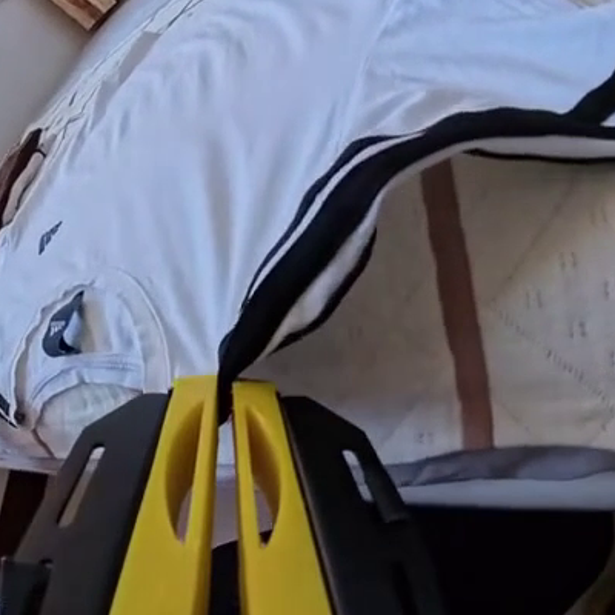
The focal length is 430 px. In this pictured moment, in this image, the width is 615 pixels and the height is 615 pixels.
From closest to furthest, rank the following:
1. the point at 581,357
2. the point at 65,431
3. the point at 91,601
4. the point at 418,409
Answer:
1. the point at 91,601
2. the point at 581,357
3. the point at 418,409
4. the point at 65,431

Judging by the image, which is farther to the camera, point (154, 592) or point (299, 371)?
point (299, 371)

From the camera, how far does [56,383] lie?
0.357 meters

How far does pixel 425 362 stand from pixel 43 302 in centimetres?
39.0

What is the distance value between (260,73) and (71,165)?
41.9 centimetres

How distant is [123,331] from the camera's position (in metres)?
0.303

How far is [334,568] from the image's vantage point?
6.5cm

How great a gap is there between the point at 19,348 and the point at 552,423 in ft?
1.588

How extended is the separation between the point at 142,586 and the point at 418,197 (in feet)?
0.667

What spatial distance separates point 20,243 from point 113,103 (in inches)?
11.77

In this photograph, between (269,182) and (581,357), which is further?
(269,182)

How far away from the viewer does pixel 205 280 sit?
10.84 inches

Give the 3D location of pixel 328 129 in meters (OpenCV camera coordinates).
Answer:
(0.016, -0.114, 0.274)

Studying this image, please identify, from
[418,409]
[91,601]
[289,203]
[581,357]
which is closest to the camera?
[91,601]

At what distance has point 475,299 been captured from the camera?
0.639ft

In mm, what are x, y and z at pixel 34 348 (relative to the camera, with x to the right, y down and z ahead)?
(-279, 28, 388)

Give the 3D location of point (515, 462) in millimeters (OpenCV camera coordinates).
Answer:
(111, 72, 202)

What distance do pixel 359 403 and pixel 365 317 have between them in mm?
46

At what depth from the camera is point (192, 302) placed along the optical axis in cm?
27.5

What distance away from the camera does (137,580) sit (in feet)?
0.185

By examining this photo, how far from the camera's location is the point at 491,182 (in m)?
0.196

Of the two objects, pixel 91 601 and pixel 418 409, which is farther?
pixel 418 409

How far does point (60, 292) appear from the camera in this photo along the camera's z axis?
388mm
